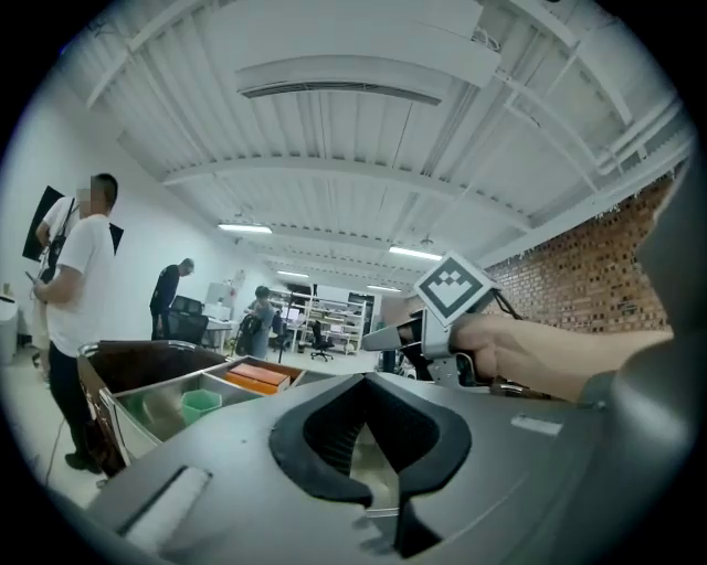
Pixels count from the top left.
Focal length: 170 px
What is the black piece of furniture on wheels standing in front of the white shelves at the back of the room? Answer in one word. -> Chair
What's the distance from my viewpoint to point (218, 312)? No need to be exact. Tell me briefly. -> Looks like 2.7m.
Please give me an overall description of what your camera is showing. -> A wide fisheye view shows a bright workshop or office with white walls, a brick wall on the right and several people standing around. In front are the dark jaws of your gripper, with an arm and hand on the right holding a device that carries a square black-and-white marker. Beyond the gripper is a divided container with a few items in it, and there are desks and shelves further back.
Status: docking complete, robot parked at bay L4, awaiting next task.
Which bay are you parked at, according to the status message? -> Bay L4
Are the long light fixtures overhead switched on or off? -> The long light fixtures are switched on.
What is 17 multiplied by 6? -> It's 102
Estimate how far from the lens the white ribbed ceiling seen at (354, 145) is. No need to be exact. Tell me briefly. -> Looks like 1.4m.
